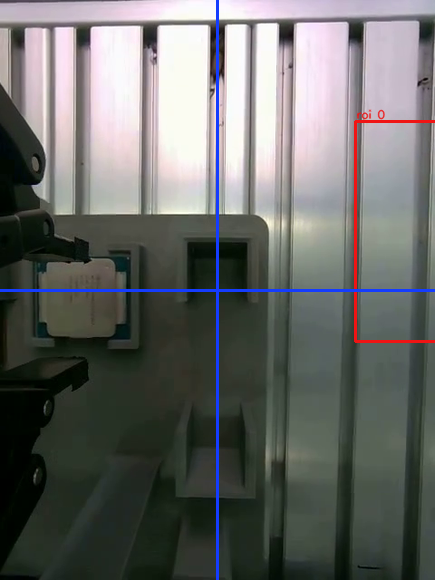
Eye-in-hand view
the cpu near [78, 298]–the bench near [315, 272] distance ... 13.4 centimetres.
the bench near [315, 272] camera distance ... 20.8 centimetres.
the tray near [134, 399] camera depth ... 20.8 centimetres.
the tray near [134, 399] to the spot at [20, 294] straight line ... 9.0 centimetres.
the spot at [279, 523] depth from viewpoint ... 21.5 centimetres.
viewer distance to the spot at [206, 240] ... 16.7 centimetres.
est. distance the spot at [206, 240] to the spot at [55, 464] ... 16.3 centimetres.
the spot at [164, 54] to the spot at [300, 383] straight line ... 20.9 centimetres.
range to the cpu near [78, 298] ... 19.2 centimetres.
